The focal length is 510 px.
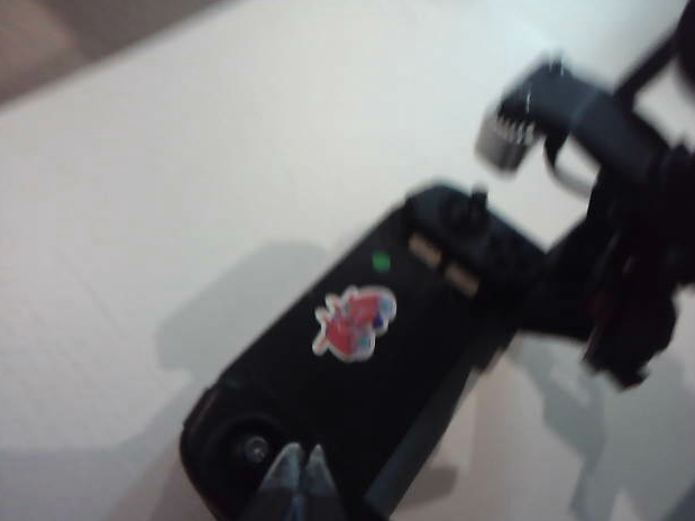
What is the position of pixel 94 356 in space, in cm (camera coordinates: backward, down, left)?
(-23.5, 4.4, 11.5)

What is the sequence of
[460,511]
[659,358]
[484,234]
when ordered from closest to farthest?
[460,511], [484,234], [659,358]

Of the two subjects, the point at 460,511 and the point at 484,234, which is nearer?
the point at 460,511

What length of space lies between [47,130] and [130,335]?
12.3 cm

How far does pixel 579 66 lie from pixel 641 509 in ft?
1.16

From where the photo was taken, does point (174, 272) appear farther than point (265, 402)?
Yes

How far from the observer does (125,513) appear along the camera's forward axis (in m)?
0.21

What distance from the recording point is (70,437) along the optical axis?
0.22 metres

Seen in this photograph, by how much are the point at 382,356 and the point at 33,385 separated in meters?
0.15

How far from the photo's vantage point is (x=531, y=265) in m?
0.28

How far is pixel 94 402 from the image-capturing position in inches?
8.91

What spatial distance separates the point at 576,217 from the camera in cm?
36.5

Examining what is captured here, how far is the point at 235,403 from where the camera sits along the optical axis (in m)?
0.21

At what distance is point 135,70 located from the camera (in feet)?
1.02

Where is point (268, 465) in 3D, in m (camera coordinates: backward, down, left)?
(-0.196, 0.079, 0.030)

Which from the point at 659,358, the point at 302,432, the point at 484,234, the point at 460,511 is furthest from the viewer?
the point at 659,358

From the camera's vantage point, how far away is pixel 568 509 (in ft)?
0.86

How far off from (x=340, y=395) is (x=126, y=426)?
9.5 centimetres

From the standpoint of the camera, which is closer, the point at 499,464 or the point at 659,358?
the point at 499,464

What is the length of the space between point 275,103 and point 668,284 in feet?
0.80

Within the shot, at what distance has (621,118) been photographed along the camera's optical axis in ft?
0.69

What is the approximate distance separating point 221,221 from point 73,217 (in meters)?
0.07

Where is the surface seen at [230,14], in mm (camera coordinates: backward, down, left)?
(-353, -169, 80)
